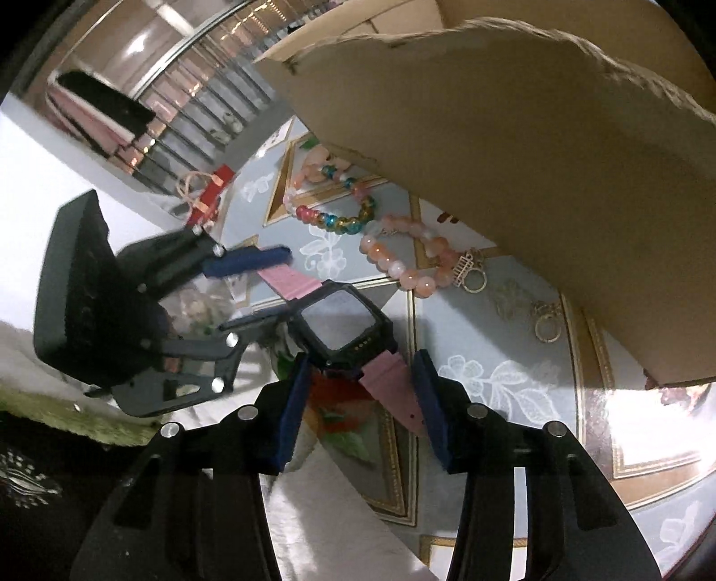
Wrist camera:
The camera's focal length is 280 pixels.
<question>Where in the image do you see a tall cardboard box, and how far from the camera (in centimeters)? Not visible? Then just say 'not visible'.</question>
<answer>(515,157), 7.2 centimetres</answer>
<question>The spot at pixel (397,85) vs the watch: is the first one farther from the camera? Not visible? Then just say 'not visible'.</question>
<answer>no</answer>
